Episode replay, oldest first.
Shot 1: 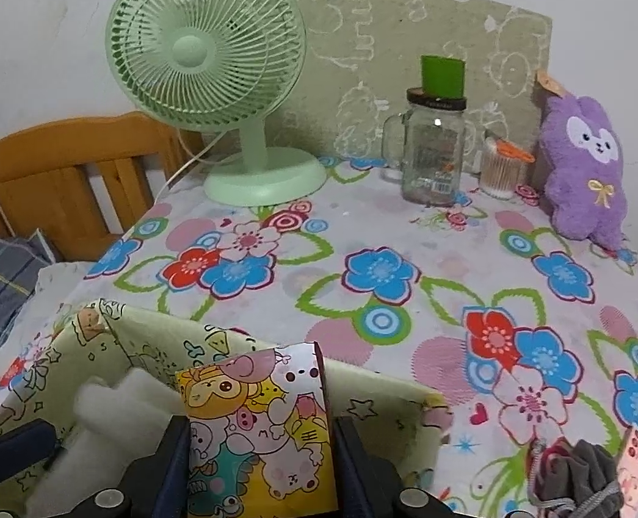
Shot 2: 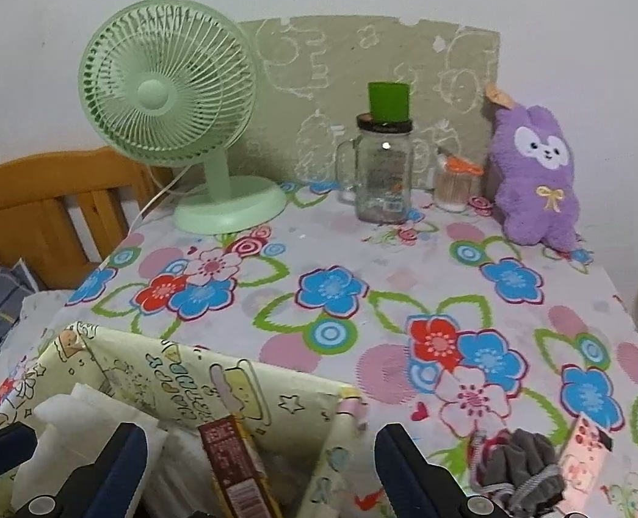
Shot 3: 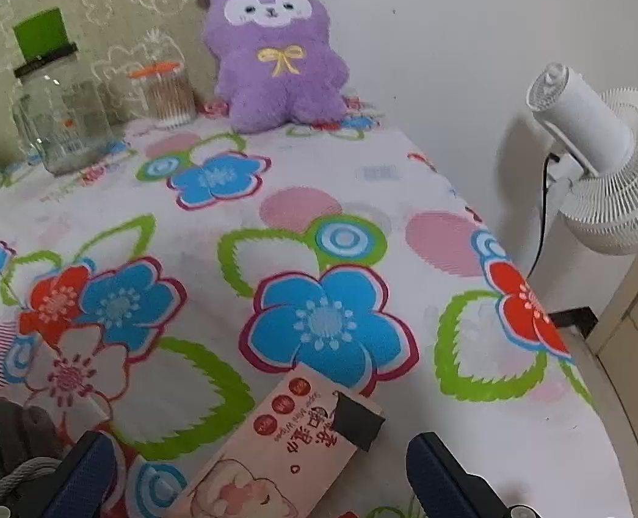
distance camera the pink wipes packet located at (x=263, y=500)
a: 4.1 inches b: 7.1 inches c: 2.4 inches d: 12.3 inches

a

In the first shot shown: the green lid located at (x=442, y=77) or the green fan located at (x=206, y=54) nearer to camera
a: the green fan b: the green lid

a

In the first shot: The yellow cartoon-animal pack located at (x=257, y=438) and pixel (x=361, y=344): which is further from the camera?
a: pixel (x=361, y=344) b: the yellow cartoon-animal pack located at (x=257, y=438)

a

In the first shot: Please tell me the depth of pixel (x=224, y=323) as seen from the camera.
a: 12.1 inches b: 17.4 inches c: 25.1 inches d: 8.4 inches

a

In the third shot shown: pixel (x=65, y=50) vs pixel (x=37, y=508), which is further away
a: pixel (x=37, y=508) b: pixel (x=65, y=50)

b

